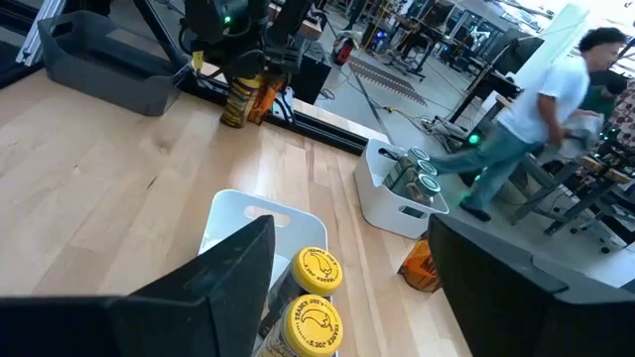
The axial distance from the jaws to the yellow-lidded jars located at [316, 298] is 11.7 centimeters.
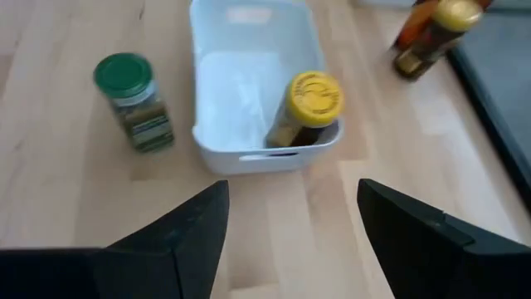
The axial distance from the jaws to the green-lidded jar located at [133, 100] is 12.0 centimeters.
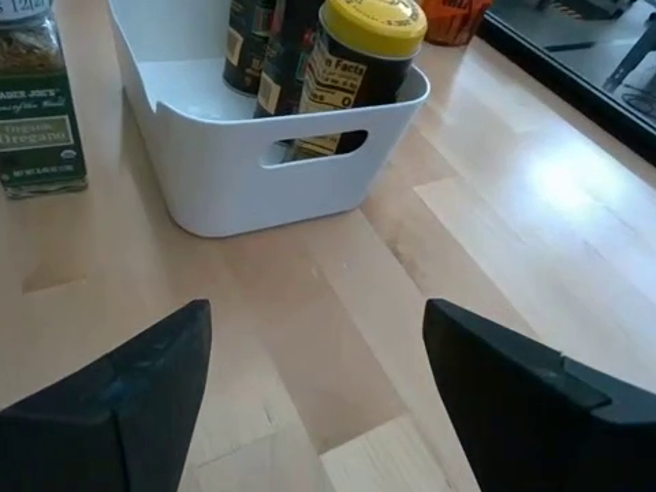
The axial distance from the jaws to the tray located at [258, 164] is 10.1 centimeters.
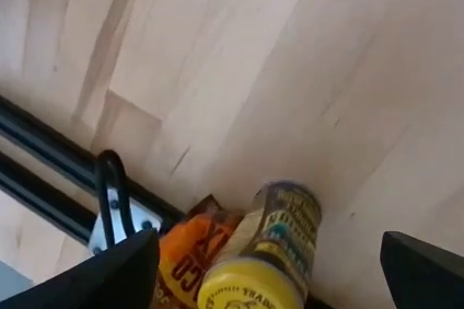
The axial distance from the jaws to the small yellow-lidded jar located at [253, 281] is 3.8 centimeters.
